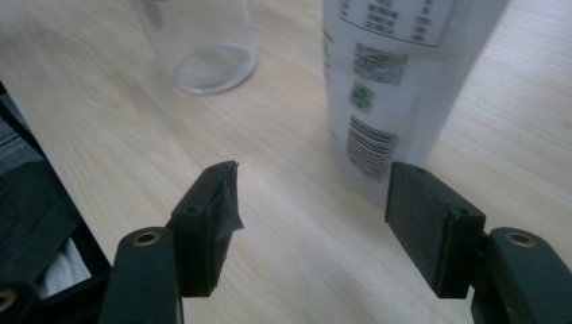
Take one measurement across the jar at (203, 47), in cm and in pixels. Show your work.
True size ≈ 7.4 cm
Edges: (153, 47), (254, 47)
Size in the image = 254 - 153 = 101 px
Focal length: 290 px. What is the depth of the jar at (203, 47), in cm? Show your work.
Distance = focal length × true size / size in the image = 290 × 7.4 / 101 = 21.2 cm
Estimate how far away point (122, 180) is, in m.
0.19
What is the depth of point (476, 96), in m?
0.21
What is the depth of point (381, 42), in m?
0.11
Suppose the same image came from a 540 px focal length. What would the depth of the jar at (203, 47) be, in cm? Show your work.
Distance = focal length × true size / size in the image = 540 × 7.4 / 101 = 39.6 cm
